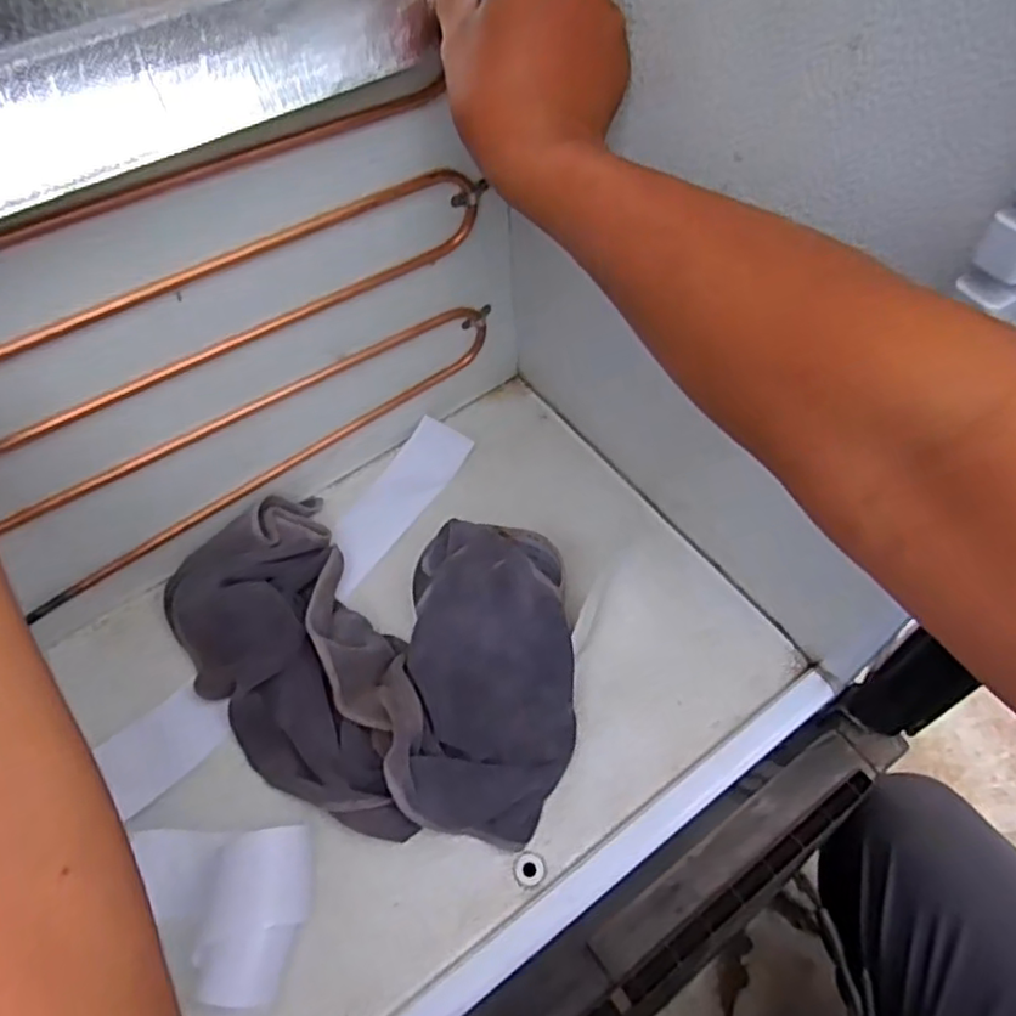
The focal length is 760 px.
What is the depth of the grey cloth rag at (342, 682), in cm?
56.6
